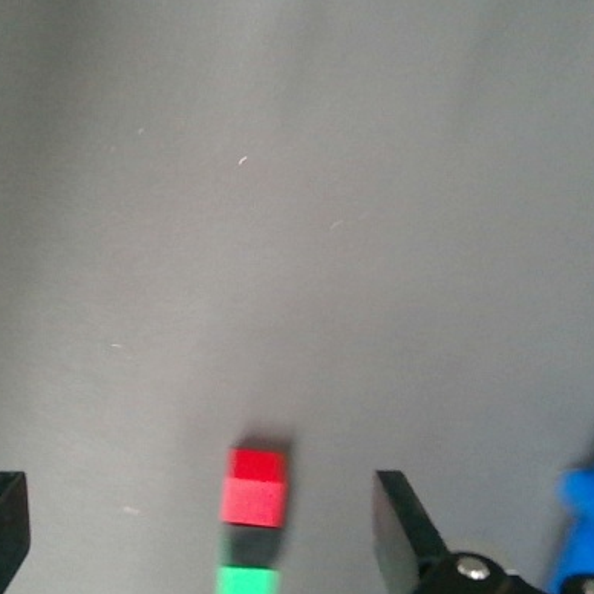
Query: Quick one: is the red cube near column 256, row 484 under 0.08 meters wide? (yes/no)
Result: Yes.
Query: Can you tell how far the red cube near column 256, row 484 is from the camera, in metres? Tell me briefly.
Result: About 0.376 meters.
